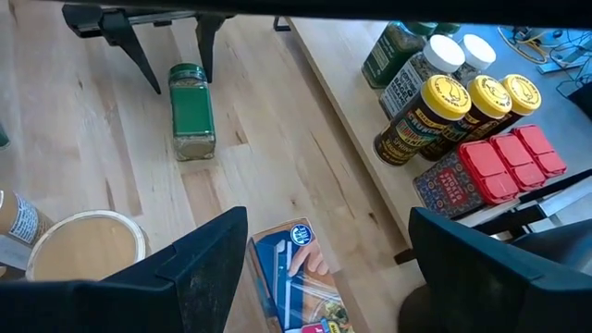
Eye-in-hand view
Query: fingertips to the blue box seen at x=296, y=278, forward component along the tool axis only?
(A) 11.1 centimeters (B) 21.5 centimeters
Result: A
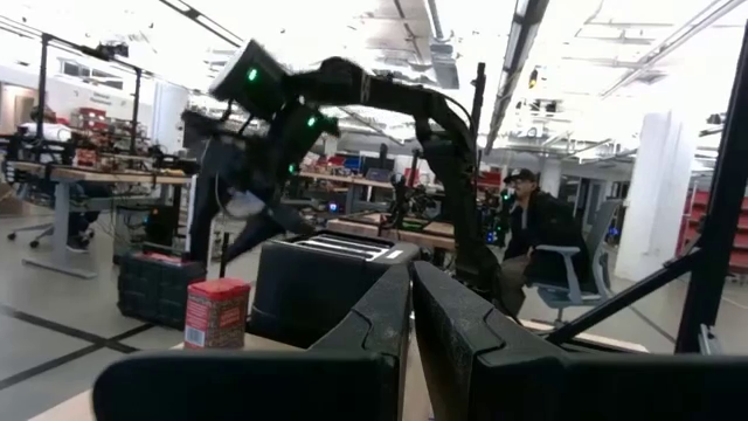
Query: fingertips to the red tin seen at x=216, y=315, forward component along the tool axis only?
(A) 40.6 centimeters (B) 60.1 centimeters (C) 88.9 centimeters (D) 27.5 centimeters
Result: D
